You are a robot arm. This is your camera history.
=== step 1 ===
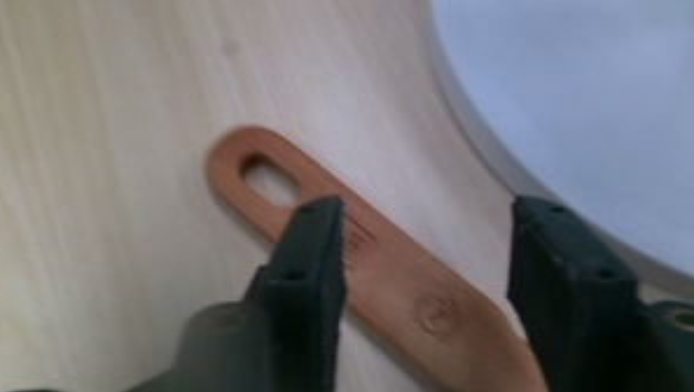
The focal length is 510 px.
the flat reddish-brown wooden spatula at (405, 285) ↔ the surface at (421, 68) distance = 72 mm.
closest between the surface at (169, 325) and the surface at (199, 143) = The surface at (169, 325).
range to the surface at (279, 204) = 144 mm.
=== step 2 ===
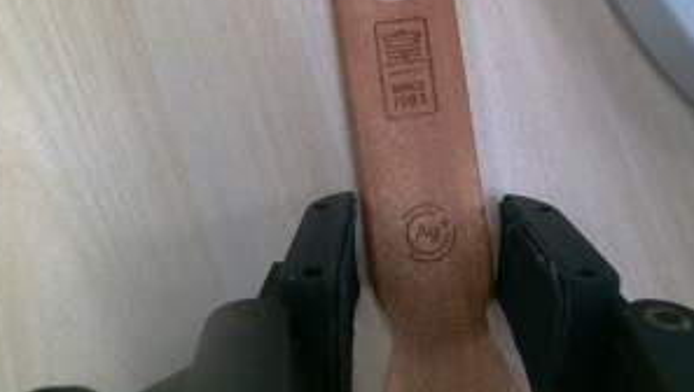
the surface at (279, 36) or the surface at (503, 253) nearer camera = The surface at (503, 253).
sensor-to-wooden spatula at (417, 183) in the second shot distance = 93 mm.
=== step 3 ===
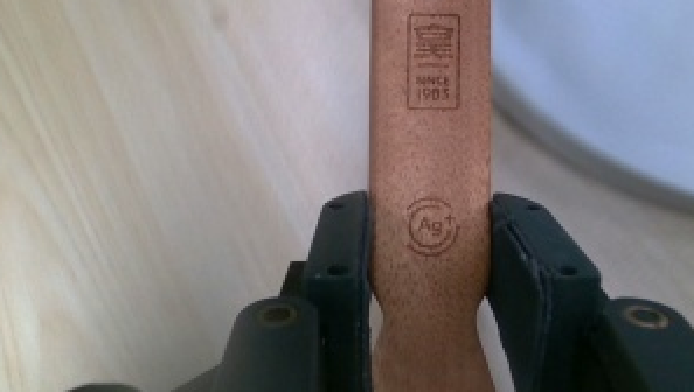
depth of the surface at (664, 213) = 129 mm.
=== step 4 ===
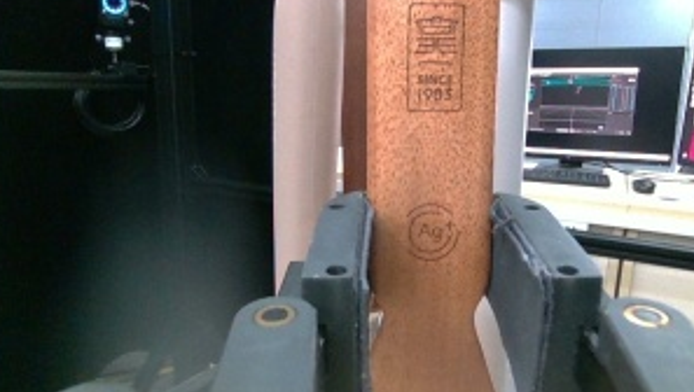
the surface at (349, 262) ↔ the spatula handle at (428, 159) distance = 27 mm.
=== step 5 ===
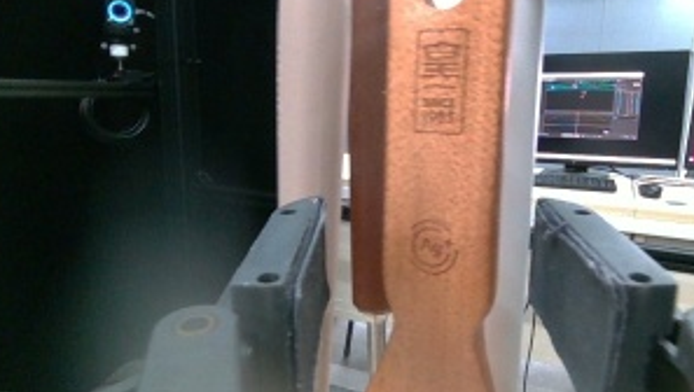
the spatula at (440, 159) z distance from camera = 89 mm.
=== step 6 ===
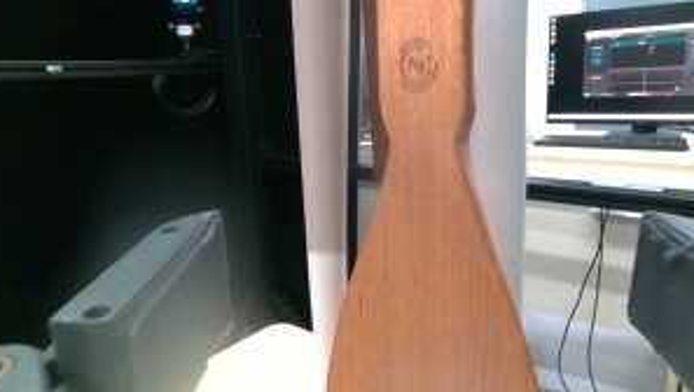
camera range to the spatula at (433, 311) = 130 mm.
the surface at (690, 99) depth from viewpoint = 1394 mm.
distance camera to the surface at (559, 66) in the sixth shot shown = 1594 mm.
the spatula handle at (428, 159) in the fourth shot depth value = 92 mm.
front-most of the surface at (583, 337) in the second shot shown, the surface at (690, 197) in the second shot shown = The surface at (583, 337) in the second shot shown.
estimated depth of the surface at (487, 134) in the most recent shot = 141 mm.
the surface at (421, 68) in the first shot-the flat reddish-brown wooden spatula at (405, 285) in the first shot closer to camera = The flat reddish-brown wooden spatula at (405, 285) in the first shot.
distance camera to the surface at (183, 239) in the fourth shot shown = 1474 mm.
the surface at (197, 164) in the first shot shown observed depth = 151 mm.
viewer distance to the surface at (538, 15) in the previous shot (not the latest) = 128 mm.
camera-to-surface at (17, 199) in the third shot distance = 154 mm.
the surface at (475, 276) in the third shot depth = 88 mm.
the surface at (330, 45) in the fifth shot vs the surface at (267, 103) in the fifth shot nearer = The surface at (330, 45) in the fifth shot.
